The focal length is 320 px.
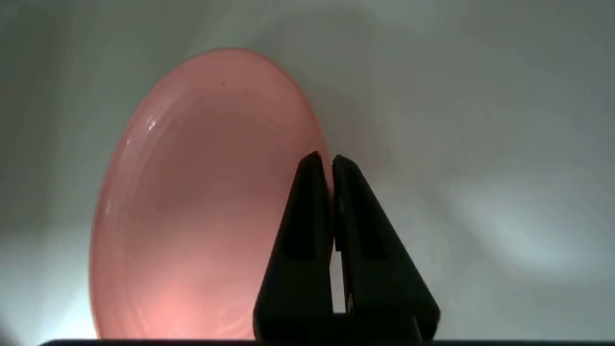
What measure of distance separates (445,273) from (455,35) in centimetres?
11.7

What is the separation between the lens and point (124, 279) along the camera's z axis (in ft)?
0.597

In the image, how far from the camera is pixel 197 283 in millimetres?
164

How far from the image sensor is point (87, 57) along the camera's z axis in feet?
0.953

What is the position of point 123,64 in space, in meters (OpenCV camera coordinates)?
(-0.152, -0.092, 0.264)

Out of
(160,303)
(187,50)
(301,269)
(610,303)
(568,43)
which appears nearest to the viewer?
(301,269)

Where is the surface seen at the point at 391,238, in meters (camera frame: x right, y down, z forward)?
(0.023, 0.017, 0.084)

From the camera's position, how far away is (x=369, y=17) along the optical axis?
0.603 feet

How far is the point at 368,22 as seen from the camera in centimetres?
18.3

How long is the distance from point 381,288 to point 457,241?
6.6cm

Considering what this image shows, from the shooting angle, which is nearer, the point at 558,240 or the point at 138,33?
the point at 558,240

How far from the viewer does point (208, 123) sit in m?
0.168

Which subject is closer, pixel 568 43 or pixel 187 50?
pixel 568 43

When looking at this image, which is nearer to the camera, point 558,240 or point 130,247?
point 558,240

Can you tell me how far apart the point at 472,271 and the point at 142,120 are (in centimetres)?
18.3

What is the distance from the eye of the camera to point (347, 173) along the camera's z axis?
4.17 inches

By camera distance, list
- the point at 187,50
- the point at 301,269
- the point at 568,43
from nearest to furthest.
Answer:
the point at 301,269, the point at 568,43, the point at 187,50

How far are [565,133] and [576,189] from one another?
24mm

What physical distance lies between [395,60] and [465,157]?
6.6 centimetres

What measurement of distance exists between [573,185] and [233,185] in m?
0.141

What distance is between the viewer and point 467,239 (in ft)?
0.393

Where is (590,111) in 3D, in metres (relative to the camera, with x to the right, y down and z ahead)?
(0.111, -0.024, 0.120)

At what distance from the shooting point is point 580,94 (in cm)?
12.4
